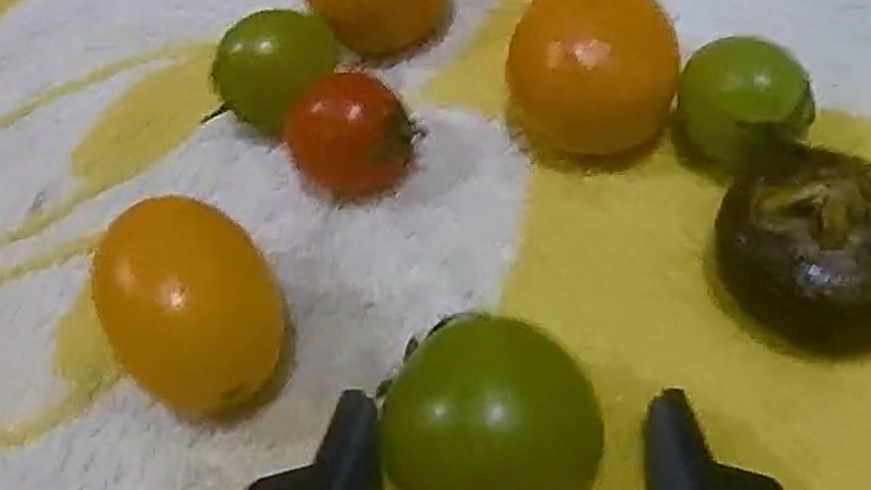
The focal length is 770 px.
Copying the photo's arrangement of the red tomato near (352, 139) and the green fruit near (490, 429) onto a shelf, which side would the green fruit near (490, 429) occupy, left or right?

right

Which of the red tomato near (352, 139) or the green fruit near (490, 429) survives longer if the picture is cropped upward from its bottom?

the red tomato

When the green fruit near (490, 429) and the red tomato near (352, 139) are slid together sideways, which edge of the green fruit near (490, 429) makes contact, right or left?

left

